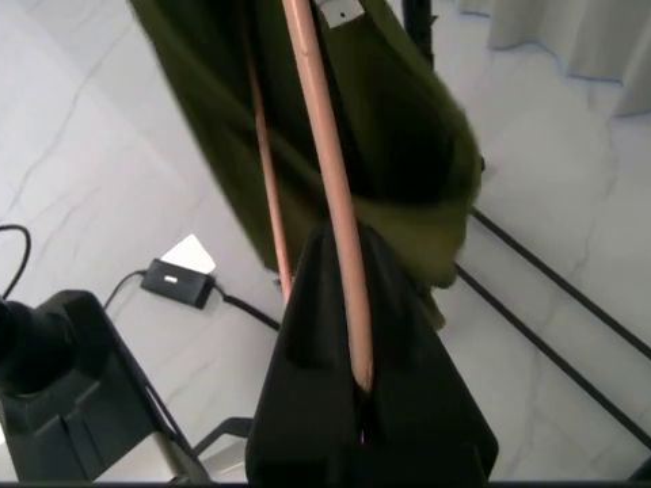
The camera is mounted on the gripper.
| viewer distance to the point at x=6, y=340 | 384 millimetres. |
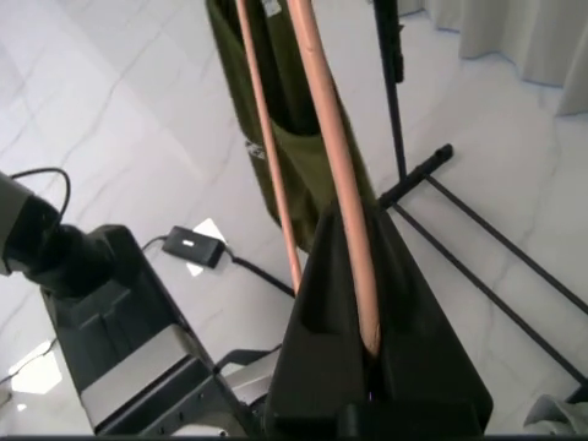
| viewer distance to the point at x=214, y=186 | 1499 millimetres. |
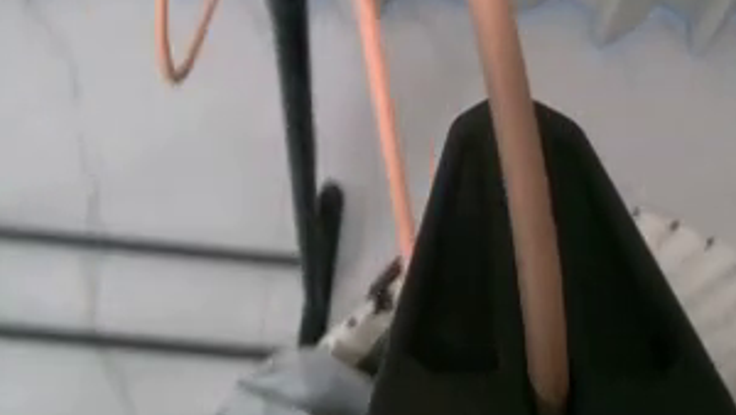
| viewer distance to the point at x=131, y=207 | 1259 millimetres. |
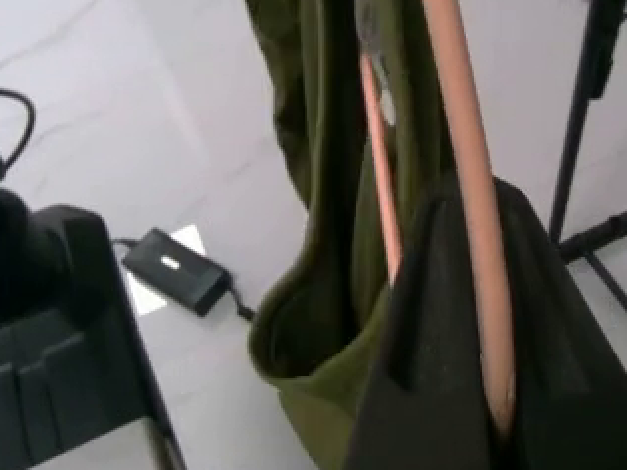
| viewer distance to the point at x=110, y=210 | 1478 millimetres. |
